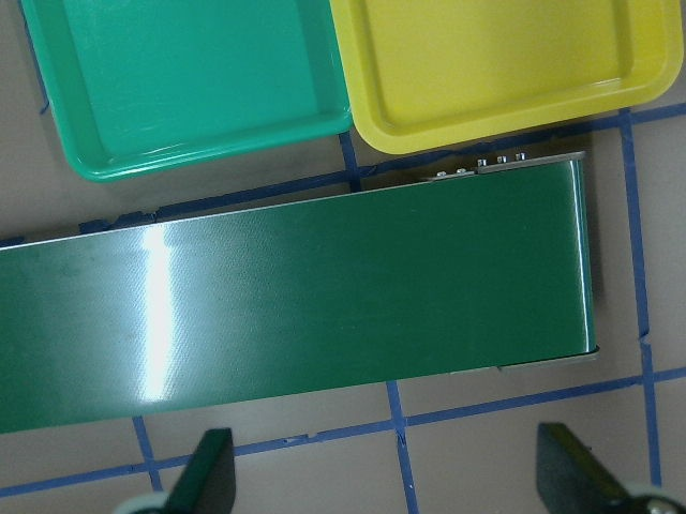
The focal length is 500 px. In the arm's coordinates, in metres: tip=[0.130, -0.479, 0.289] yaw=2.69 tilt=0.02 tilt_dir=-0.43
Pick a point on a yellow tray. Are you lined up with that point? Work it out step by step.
Yellow tray: pixel (442, 72)
Spot straight below the gripper: (366, 299)
Offset right in the picture ≈ 0.069 m
Offset up in the picture ≈ 0.181 m
Picture right, in the arm's axes = (cos(yaw), sin(yaw)) = (cos(2.69), sin(2.69)) = (-0.900, 0.436)
Picture up, in the arm's axes = (-sin(yaw), cos(yaw)) = (-0.436, -0.900)
Move = offset right × picture right + offset up × picture up = 0.069 × (-0.900, 0.436) + 0.181 × (-0.436, -0.900) = (-0.141, -0.133) m
Target = tip + move = (0.130, -0.479) + (-0.141, -0.133) = (-0.011, -0.612) m
Length of the move = √((-0.141)² + (-0.133)²) = 0.194 m
Lined up (within 0.02 m)? 0.194 ≥ 0.02, so no
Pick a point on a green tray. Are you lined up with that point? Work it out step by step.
Green tray: pixel (161, 85)
Spot straight below the gripper: (366, 299)
Offset right in the picture ≈ -0.169 m
Offset up in the picture ≈ 0.178 m
Picture right, in the arm's axes = (cos(yaw), sin(yaw)) = (cos(2.69), sin(2.69)) = (-0.900, 0.436)
Picture up, in the arm's axes = (-sin(yaw), cos(yaw)) = (-0.436, -0.900)
Move = offset right × picture right + offset up × picture up = -0.169 × (-0.900, 0.436) + 0.178 × (-0.436, -0.900) = (0.074, -0.234) m
Target = tip + move = (0.130, -0.479) + (0.074, -0.234) = (0.204, -0.713) m
Length of the move = √(0.074² + (-0.234)²) = 0.245 m
Lined up (within 0.02 m)? 0.245 ≥ 0.02, so no
